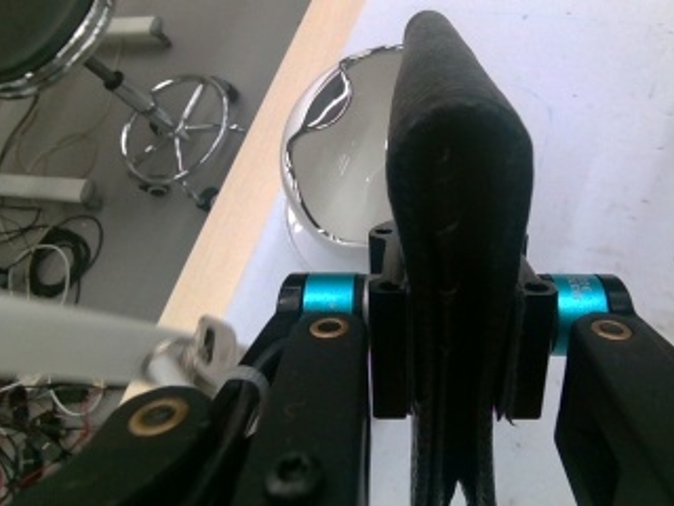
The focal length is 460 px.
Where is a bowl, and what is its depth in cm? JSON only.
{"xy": [331, 173], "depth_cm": 30.5}
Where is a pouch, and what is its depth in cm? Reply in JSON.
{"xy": [462, 180], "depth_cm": 6.7}
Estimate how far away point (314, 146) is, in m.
0.279
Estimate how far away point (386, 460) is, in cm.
30.4
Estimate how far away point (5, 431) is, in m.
1.175
